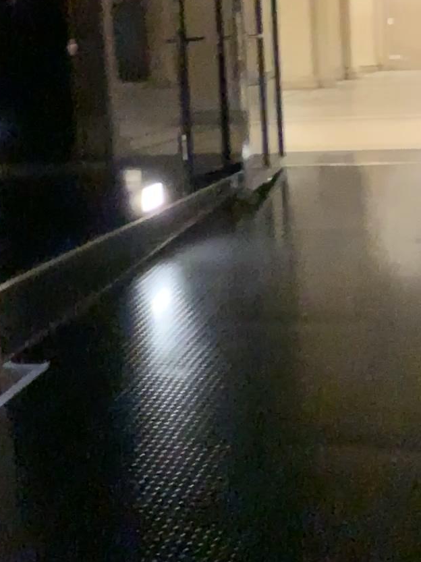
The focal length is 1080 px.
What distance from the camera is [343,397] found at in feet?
12.8

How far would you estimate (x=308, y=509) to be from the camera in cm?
316

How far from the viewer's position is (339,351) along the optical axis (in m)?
4.34

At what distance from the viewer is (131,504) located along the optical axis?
3283 mm
